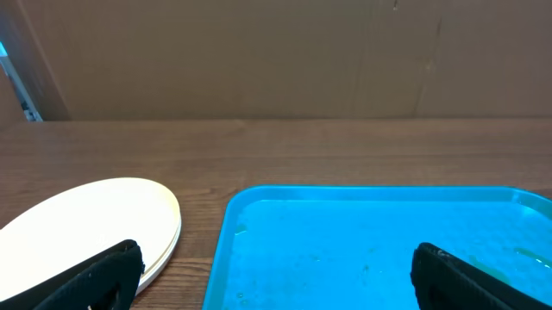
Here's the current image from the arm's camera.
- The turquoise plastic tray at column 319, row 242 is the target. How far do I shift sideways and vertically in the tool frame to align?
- right by 4.7 centimeters / down by 15.1 centimeters
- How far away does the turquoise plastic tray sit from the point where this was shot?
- approximately 31.1 centimeters
